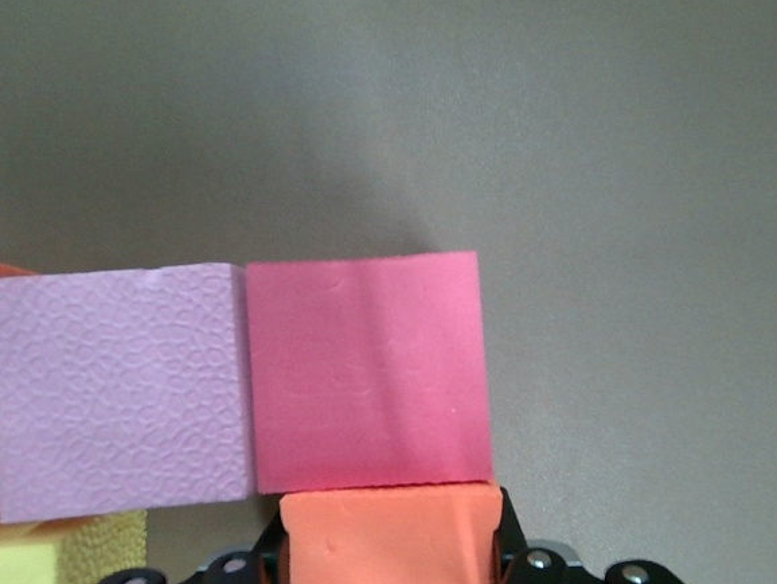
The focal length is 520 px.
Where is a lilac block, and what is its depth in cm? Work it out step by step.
Pixel: (127, 392)
Edges: (116, 272), (127, 509)
Span in the image = sqrt((127 - 116)^2 + (509 - 272)^2) = 237 px
Real span ≈ 5.5 cm
Depth = focal length * real span / span in the image = 520 * 5.5 / 237 = 12.1 cm
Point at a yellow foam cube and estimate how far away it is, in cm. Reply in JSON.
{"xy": [51, 560], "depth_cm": 12.9}
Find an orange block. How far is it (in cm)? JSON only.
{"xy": [390, 564], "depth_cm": 12.5}
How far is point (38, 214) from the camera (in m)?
0.188
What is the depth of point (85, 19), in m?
0.191
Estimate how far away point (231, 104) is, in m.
0.192
